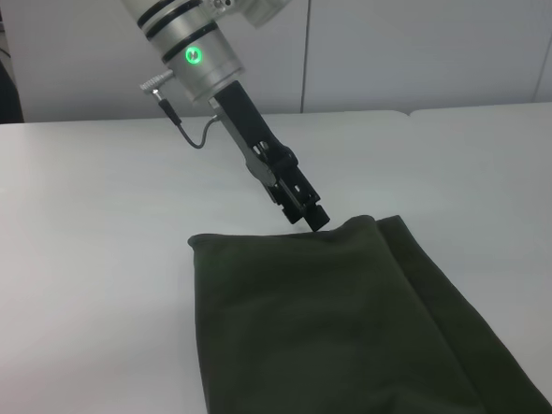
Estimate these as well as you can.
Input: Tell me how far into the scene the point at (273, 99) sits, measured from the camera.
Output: I'd estimate 85.3 centimetres.
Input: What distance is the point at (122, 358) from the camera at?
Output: Somewhere near 43.7 centimetres.
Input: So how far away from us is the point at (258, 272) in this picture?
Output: 51.1 centimetres or so.
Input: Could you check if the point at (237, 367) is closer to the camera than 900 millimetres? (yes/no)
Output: Yes.
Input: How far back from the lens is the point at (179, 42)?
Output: Approximately 42.8 centimetres.
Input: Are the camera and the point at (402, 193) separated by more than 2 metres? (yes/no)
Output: No.
